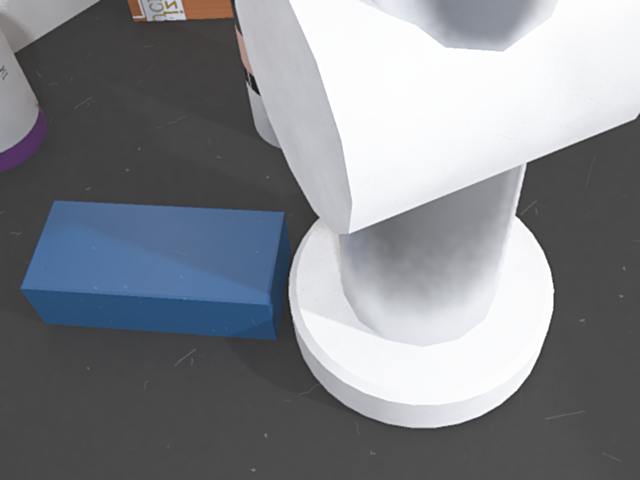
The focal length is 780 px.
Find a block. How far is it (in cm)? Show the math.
Pixel: (161, 269)
Edges: (151, 330), (160, 206)
Apparent size = √((160 - 151)² + (330 - 206)²) = 124 px
Actual size ≈ 6.5 cm
Distance from the camera = focal length · actual size / apparent size = 780 · 6.5 / 124 = 40.9 cm
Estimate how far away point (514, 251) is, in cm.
38.4
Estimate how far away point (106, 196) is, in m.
0.47
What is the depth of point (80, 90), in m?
0.52
